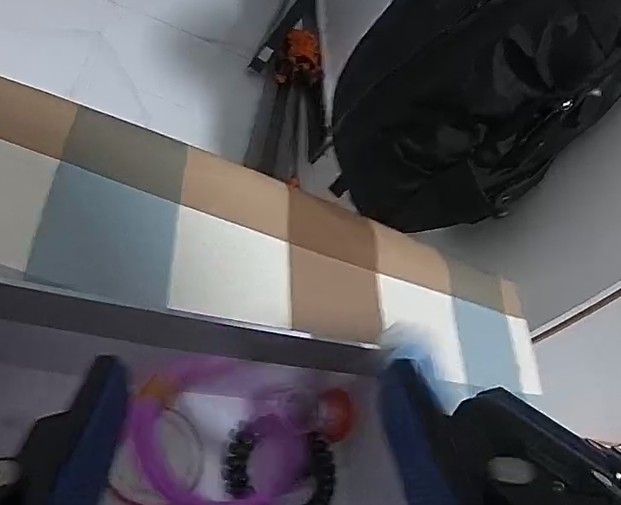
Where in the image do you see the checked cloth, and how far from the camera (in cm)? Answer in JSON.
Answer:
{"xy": [117, 215], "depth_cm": 22.8}

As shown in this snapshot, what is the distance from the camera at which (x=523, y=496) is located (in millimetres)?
72

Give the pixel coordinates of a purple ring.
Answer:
[168,488]

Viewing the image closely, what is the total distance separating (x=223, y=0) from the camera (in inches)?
47.56

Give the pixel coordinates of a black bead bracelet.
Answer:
(322, 479)

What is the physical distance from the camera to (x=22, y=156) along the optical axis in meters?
0.21

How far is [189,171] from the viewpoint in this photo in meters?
0.27

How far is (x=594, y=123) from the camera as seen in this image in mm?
457

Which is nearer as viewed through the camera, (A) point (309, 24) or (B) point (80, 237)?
(B) point (80, 237)

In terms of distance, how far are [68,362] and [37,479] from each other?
4.11 inches

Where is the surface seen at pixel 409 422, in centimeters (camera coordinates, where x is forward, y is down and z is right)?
(9.6, 3.2, 1.9)

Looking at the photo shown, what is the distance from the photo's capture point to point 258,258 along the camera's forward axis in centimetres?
26.7

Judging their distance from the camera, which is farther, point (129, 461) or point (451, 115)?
point (451, 115)

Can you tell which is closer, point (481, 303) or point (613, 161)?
point (481, 303)

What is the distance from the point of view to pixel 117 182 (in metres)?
0.24

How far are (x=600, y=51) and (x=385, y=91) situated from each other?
23.5cm

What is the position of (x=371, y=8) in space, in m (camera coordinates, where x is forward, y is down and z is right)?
(1.029, -0.514, 0.140)

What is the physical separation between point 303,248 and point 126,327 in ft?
0.49

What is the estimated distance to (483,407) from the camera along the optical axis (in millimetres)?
146

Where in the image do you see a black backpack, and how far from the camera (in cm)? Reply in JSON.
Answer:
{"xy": [509, 70], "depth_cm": 42.4}

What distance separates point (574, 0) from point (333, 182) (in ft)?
1.70
